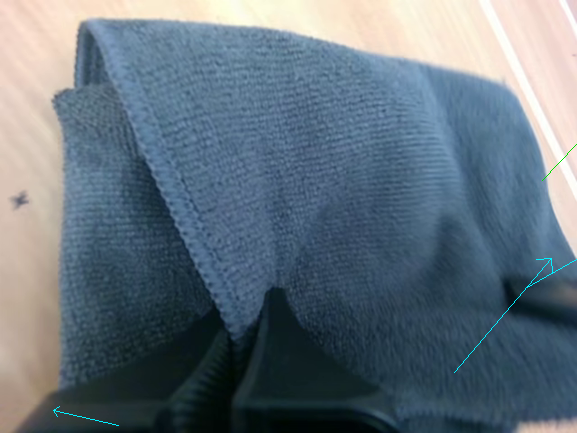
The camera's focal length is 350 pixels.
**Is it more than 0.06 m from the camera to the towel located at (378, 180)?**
Yes.

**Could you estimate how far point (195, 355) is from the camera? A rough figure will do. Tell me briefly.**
The depth is 0.07 m.

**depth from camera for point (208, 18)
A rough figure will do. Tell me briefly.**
0.15 m.

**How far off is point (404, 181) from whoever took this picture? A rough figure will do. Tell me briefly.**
0.15 m or so.

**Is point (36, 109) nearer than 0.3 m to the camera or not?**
Yes.

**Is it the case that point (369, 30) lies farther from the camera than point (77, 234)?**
Yes.

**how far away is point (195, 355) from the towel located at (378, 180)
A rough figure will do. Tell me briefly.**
The distance is about 0.10 m.

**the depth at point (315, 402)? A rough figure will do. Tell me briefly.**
Roughly 0.05 m from the viewpoint.

